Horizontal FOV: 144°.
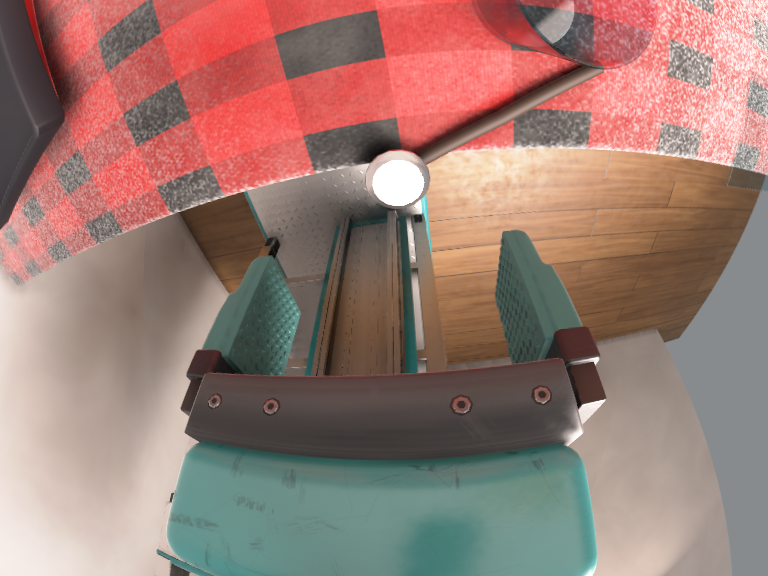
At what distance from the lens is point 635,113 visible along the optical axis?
0.576ft

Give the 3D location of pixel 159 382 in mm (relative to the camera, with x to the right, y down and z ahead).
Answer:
(-801, 337, 852)

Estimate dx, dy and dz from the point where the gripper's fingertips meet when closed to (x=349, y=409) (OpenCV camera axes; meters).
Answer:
(-0.009, 0.031, -0.069)

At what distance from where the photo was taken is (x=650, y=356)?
146.7 centimetres

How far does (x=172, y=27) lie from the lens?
0.135 m

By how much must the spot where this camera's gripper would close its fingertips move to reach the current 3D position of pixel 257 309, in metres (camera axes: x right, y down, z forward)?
(-0.050, 0.013, -0.023)

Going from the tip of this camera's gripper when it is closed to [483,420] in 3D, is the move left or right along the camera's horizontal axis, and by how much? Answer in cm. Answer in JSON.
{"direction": "right", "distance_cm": 1.8}

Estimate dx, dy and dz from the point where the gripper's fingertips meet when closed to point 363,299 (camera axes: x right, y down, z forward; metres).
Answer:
(-0.049, 0.031, 0.563)

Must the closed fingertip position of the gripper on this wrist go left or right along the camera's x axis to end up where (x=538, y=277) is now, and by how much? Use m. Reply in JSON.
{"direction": "right", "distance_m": 0.047}

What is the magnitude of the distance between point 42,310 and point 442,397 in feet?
3.192

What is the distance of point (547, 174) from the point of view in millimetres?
935

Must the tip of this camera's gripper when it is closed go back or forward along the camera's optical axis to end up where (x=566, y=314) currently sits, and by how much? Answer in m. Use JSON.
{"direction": "back", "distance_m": 0.054}

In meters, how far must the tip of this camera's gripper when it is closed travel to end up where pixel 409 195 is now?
0.117

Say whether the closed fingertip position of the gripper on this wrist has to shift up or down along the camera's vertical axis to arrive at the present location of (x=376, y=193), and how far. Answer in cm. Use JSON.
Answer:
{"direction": "up", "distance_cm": 6.7}

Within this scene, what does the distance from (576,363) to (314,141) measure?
22.9 cm

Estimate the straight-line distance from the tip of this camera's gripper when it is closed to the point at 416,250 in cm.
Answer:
67.2

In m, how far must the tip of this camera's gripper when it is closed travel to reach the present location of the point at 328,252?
0.926

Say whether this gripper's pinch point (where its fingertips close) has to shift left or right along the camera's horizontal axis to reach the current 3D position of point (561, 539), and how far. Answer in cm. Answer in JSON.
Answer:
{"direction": "right", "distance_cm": 2.9}

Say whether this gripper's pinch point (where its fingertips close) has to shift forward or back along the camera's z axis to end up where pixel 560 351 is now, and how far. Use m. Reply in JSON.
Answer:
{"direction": "back", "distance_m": 0.061}

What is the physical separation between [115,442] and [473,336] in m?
1.656
